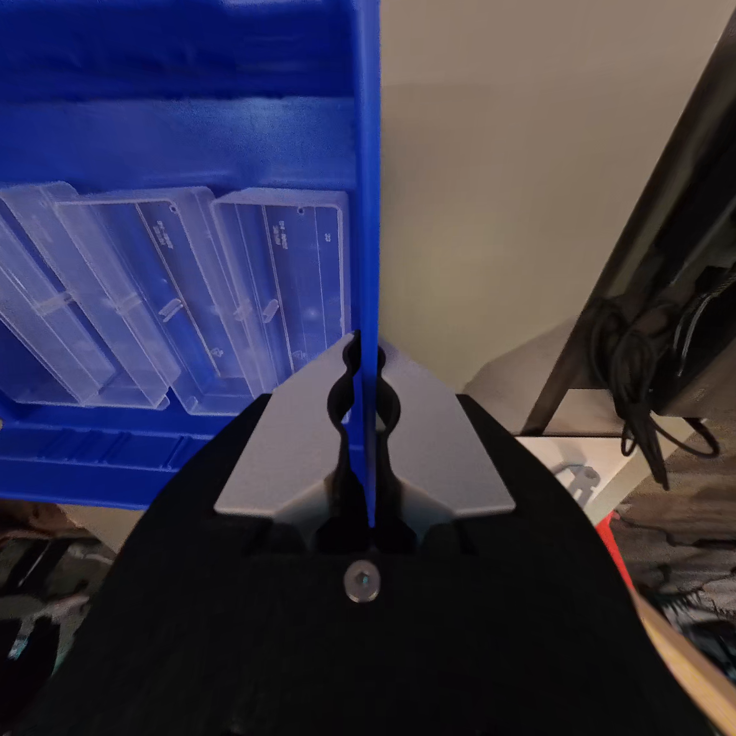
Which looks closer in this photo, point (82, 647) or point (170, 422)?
point (82, 647)

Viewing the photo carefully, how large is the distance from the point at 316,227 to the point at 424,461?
135mm

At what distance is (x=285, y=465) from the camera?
0.07m

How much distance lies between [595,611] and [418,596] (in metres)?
0.03

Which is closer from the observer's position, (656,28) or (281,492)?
(281,492)

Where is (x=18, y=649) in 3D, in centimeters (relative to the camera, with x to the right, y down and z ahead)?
(-223.4, 180.0, 197.7)

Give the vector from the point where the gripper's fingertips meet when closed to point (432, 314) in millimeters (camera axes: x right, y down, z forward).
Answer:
(51, -26, 86)

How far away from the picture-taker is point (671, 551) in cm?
205.2

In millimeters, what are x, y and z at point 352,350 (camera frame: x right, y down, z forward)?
(-6, -7, 120)

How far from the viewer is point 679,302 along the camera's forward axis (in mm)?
220

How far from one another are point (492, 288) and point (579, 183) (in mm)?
75

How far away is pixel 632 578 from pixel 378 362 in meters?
3.44

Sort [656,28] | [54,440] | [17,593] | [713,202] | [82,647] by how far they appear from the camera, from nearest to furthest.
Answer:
[82,647], [656,28], [713,202], [54,440], [17,593]

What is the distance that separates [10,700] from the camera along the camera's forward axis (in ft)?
5.63

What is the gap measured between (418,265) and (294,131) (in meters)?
0.11

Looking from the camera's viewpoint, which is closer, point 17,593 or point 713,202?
point 713,202

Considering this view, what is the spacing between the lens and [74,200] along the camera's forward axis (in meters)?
0.16

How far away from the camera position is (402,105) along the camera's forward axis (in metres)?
0.16

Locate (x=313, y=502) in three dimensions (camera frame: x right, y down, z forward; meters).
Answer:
(-0.012, 0.030, 0.068)

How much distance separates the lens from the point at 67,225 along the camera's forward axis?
15.9 cm

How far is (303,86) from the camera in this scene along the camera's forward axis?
0.13m

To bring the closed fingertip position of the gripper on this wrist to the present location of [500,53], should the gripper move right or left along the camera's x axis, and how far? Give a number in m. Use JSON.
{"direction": "right", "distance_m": 0.065}

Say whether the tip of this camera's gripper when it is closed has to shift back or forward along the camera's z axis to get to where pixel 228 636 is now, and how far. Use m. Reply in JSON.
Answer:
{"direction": "back", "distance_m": 0.109}

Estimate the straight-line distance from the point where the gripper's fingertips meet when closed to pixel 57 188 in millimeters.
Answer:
177

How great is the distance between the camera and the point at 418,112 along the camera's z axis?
0.16 meters

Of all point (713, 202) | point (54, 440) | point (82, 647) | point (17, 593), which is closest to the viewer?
point (82, 647)
